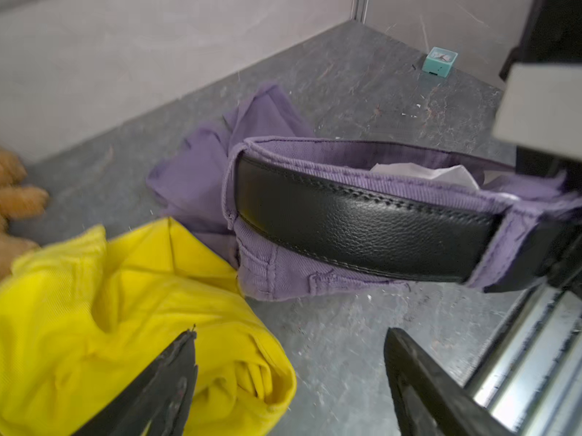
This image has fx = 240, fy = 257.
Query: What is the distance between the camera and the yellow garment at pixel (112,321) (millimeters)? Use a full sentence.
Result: From the viewpoint of this photo, the yellow garment at pixel (112,321) is 271 millimeters away.
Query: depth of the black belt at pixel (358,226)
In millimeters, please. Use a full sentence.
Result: The estimated depth of the black belt at pixel (358,226) from the camera is 106 millimeters.
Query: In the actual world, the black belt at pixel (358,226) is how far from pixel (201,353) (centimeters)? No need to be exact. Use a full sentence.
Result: The black belt at pixel (358,226) and pixel (201,353) are 21 centimeters apart.
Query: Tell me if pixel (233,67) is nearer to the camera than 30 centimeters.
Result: no
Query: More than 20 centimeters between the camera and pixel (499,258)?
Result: no
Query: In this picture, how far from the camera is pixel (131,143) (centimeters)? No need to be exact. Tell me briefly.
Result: Measured from the camera, pixel (131,143) is 50 centimeters away.
